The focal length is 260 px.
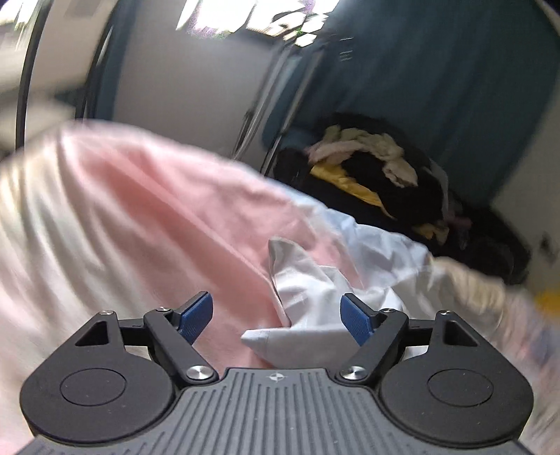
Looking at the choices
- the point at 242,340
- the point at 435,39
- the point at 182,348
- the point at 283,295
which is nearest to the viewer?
the point at 182,348

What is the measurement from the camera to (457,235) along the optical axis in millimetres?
1112

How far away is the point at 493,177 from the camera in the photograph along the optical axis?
53.85 inches

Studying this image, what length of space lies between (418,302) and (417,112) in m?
1.316

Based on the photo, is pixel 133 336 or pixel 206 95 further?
pixel 206 95

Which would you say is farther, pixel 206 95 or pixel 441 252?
pixel 206 95

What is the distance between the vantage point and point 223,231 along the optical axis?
247mm

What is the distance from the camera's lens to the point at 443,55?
948 mm

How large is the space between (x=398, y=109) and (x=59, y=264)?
4.941 ft

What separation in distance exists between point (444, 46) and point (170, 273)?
1.606 meters

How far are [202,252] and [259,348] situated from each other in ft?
0.299

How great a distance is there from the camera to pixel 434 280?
32.9cm

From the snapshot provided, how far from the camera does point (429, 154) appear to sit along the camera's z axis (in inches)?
52.31

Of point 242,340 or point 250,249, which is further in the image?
point 250,249

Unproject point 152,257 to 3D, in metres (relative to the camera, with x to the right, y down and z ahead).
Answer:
(-0.101, 0.018, 0.195)

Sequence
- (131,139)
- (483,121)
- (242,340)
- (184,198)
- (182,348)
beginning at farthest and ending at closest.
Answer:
(483,121) → (131,139) → (184,198) → (242,340) → (182,348)

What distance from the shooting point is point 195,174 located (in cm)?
28.5

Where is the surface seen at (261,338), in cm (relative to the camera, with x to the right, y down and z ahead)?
(-1.0, 7.2, 17.2)

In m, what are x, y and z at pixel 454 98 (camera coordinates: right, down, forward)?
(1.016, -0.781, 1.093)

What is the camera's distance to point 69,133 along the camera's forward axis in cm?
25.2

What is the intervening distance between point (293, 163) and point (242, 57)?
653mm

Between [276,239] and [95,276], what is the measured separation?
0.569ft

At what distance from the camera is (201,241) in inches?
8.49
